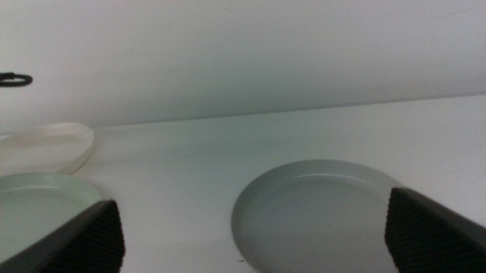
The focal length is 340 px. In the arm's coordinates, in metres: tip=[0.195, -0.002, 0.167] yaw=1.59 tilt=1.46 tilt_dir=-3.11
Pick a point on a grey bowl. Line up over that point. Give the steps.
Grey bowl: at (319, 205)
Going straight down, the gripper lands: below the image
Error right in the image ≈ 0.065 m
Error up in the image ≈ 0.214 m
Image right, in the arm's axes = (cos(yaw), sin(yaw)) = (cos(1.59), sin(1.59)) = (-0.019, 1.000)
Image up, in the arm's axes = (-sin(yaw), cos(yaw)) = (-1.000, -0.019)
Move = error right × image right + error up × image up = 0.065 × (-0.019, 1.000) + 0.214 × (-1.000, -0.019) = (-0.215, 0.061) m
New position = tip + move = (0.195, -0.002) + (-0.215, 0.061) = (-0.020, 0.059) m
Length of the move = √((-0.215)² + 0.061²) = 0.223 m
Lined up already (within 0.02 m)? 0.223 ≥ 0.02, so no
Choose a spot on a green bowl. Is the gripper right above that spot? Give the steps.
Green bowl: at (38, 201)
Going straight down, the gripper lands: below the image
Error right in the image ≈ -0.272 m
Error up in the image ≈ 0.250 m
Image right, in the arm's axes = (cos(yaw), sin(yaw)) = (cos(1.59), sin(1.59)) = (-0.019, 1.000)
Image up, in the arm's axes = (-sin(yaw), cos(yaw)) = (-1.000, -0.019)
Move = error right × image right + error up × image up = -0.272 × (-0.019, 1.000) + 0.250 × (-1.000, -0.019) = (-0.245, -0.277) m
New position = tip + move = (0.195, -0.002) + (-0.245, -0.277) = (-0.050, -0.279) m
Length of the move = √((-0.245)² + (-0.277)²) = 0.370 m
Lined up (within 0.02 m)? 0.370 ≥ 0.02, so no
